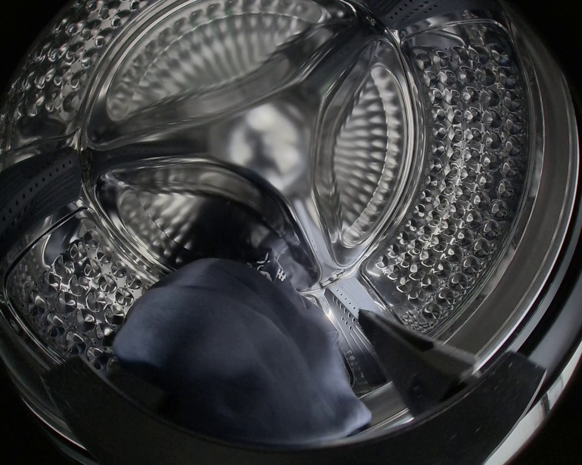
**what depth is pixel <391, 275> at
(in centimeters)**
Roughly 23.2 cm from the viewpoint.

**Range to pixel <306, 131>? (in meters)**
Close to 0.149 m.

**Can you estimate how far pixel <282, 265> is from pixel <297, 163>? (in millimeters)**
About 157 mm.

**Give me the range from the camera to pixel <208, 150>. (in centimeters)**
14.2 cm or so.

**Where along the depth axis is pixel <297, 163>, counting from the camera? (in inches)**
Its depth is about 6.5 in.

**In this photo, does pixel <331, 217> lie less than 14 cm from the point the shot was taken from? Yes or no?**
no

